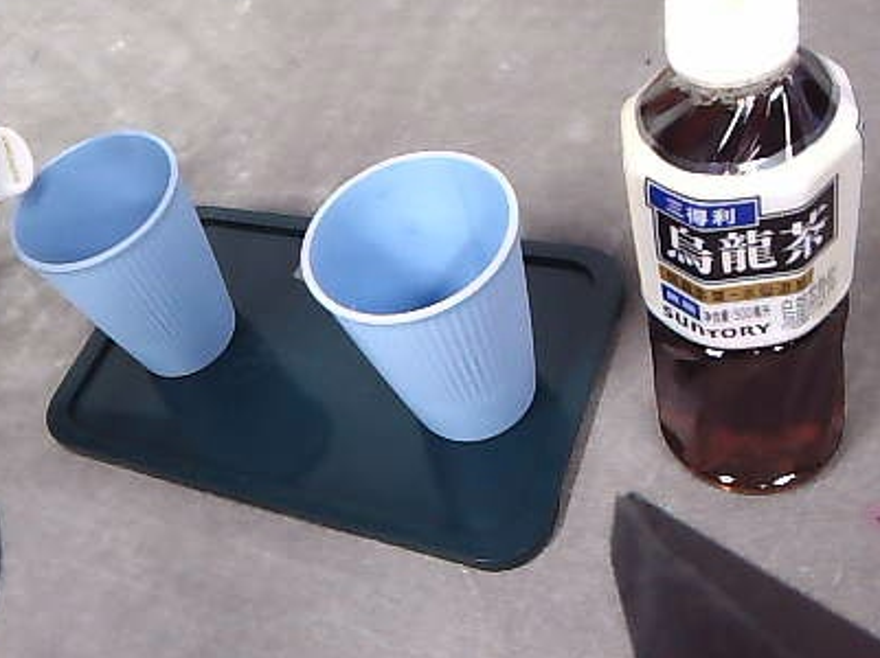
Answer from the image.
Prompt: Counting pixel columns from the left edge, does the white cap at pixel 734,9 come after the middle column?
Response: yes

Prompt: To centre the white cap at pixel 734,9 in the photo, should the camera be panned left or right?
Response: right

